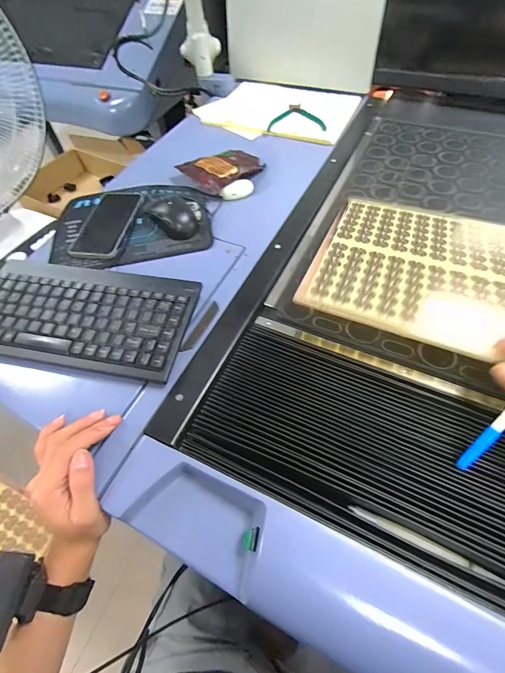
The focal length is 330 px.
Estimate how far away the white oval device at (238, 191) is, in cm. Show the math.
Edge pixels: (219, 195), (253, 185)
Actual size parallel to the image plane ≈ 6.8 cm
Size in pixels = sqrt((253 - 219)^2 + (195 - 185)^2) = 35 px
Depth = focal length * actual size / size in pixels = 330 * 6.8 / 35 = 64.1 cm
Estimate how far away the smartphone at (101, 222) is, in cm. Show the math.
Edge pixels: (123, 193), (89, 258)
Actual size parallel to the image plane ≈ 12.5 cm
Size in pixels = sqrt((123 - 89)^2 + (258 - 193)^2) = 73 px
Depth = focal length * actual size / size in pixels = 330 * 12.5 / 73 = 56.5 cm
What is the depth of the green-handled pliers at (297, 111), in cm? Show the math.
Edge pixels: (267, 127), (326, 127)
Actual size parallel to the image plane ≈ 13.5 cm
Size in pixels = 326 - 267 = 59 px
Depth = focal length * actual size / size in pixels = 330 * 13.5 / 59 = 75.5 cm
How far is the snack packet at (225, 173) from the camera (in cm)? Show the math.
Edge pixels: (175, 167), (265, 165)
Actual size parallel to the image plane ≈ 17.8 cm
Size in pixels = sqrt((265 - 175)^2 + (167 - 165)^2) = 90 px
Depth = focal length * actual size / size in pixels = 330 * 17.8 / 90 = 65.3 cm
